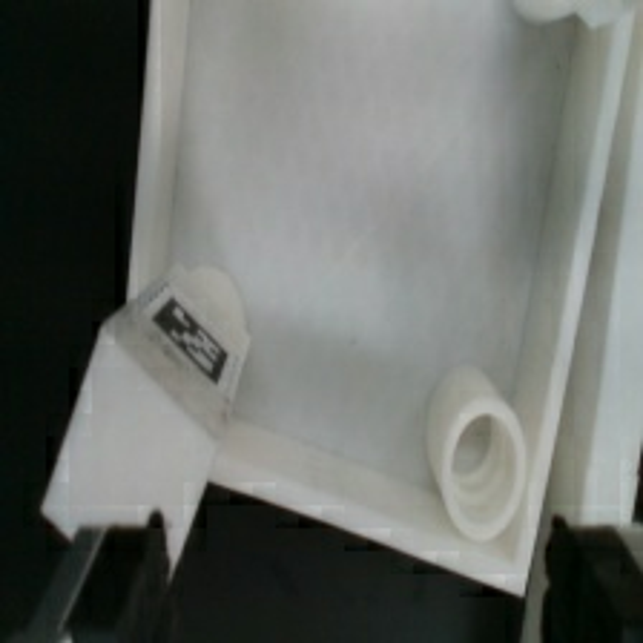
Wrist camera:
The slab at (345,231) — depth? 193 millimetres
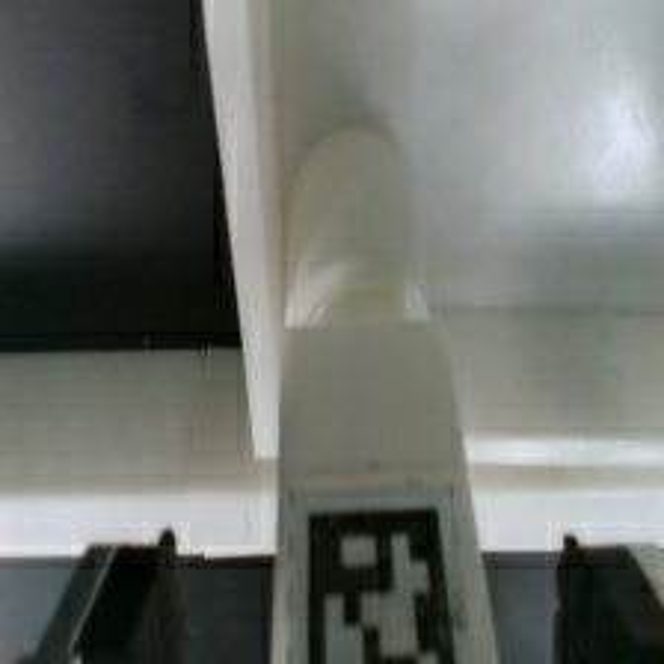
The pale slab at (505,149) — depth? 115 millimetres
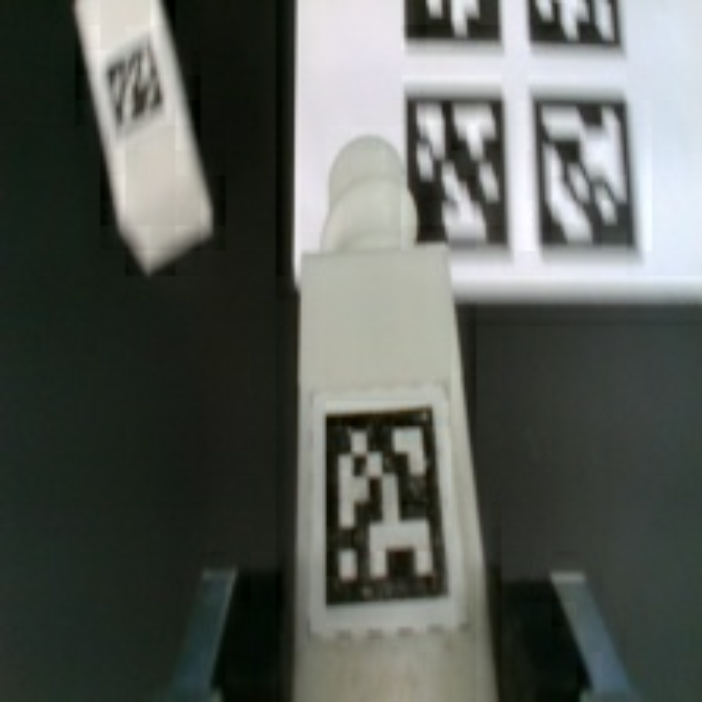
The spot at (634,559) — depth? 212 millimetres
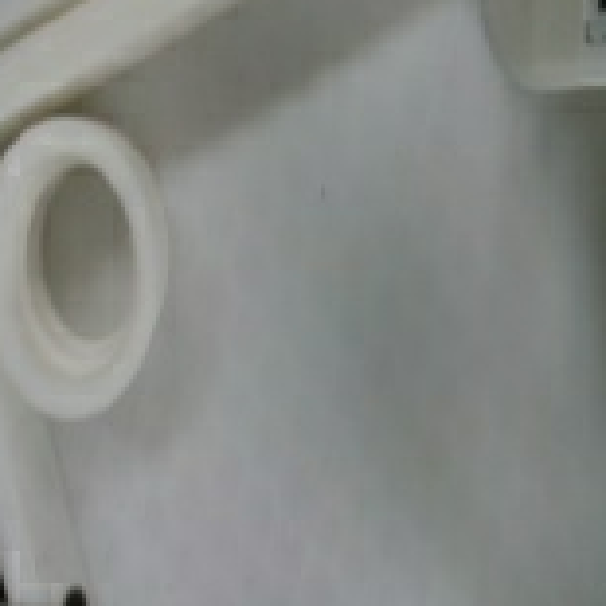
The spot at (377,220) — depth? 152 millimetres
